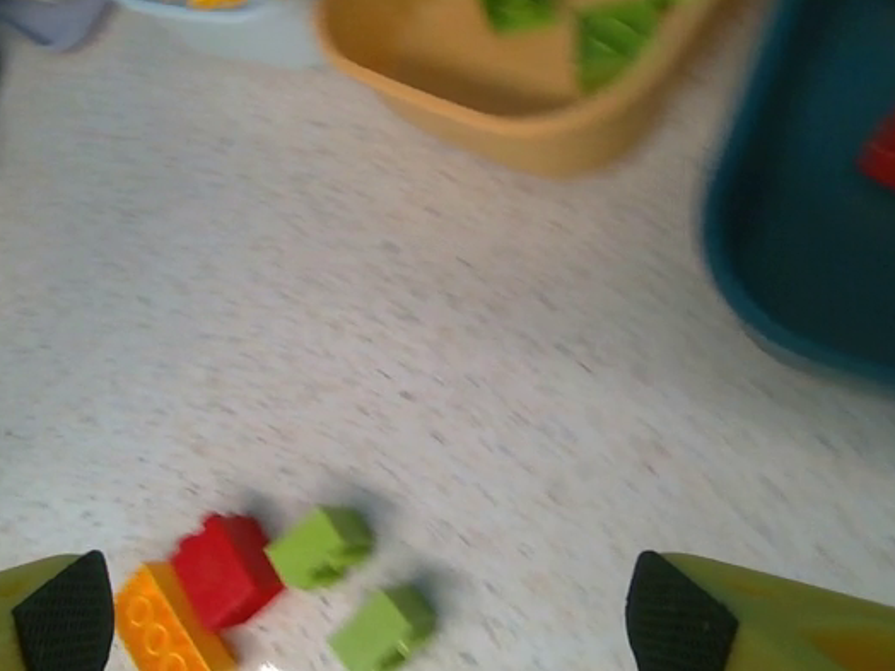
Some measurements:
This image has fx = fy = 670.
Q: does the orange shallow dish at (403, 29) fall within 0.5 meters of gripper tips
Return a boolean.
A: true
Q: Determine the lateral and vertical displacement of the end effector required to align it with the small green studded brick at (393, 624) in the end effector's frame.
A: right by 0.011 meters, then down by 0.133 meters
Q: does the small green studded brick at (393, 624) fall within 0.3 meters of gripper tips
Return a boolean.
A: true
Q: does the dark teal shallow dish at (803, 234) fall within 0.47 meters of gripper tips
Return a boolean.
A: true
